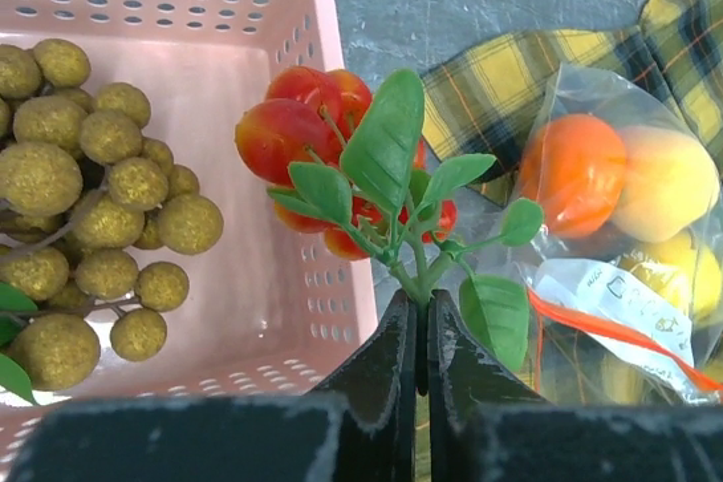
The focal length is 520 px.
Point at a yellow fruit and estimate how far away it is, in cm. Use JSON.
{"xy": [671, 187], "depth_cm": 34.3}
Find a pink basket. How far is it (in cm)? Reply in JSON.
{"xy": [189, 24], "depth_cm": 27.8}
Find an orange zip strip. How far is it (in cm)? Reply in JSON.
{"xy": [572, 318], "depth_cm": 26.5}
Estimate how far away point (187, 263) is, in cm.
28.4
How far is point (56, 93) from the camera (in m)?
0.221
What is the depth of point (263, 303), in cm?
30.3
